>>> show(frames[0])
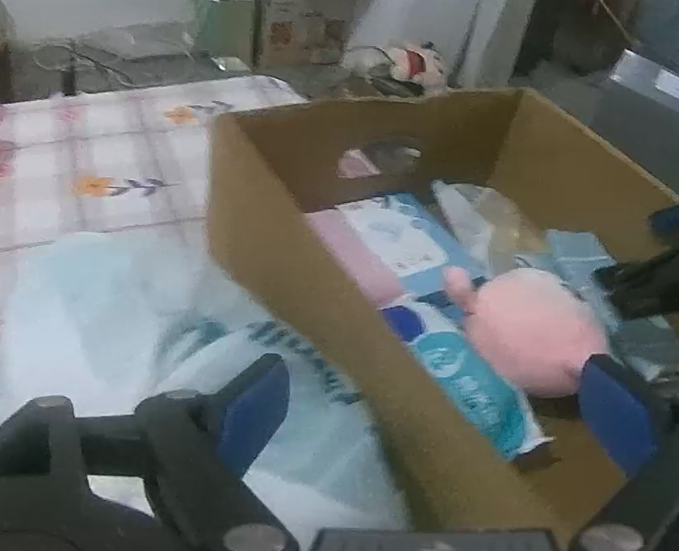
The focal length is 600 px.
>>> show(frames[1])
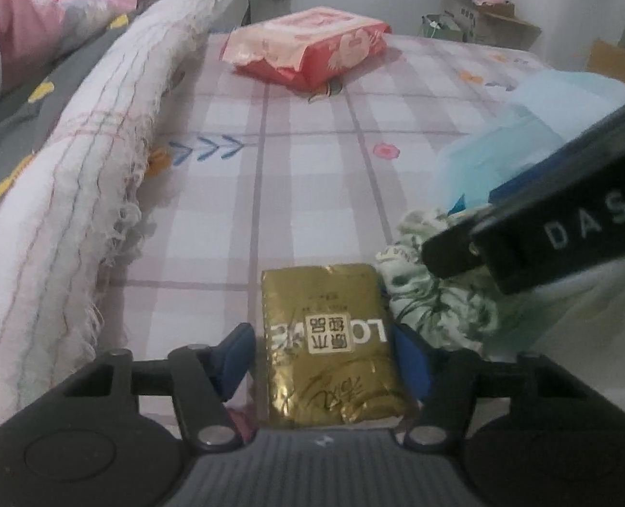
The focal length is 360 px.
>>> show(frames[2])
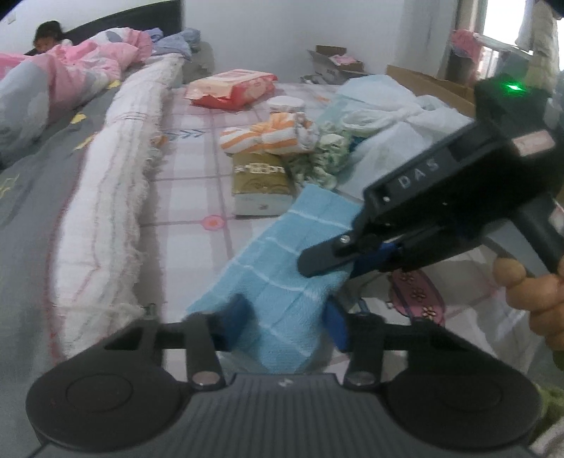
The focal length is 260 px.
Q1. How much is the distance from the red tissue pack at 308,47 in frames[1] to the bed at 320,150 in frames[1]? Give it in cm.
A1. about 11.6 cm

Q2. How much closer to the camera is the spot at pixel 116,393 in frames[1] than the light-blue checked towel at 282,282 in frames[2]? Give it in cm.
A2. 7.9 cm

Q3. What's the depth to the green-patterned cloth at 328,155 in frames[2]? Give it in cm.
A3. about 24.6 cm

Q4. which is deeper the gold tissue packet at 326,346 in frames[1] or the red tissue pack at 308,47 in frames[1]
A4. the red tissue pack

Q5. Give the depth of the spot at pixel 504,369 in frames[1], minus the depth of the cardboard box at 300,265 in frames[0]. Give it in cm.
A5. -21.5 cm

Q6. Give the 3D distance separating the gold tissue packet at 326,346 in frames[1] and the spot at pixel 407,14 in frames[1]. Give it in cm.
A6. about 195.6 cm

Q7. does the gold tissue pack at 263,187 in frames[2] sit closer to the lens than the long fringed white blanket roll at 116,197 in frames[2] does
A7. nope

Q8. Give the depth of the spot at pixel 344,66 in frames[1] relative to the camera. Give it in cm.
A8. about 34.0 cm

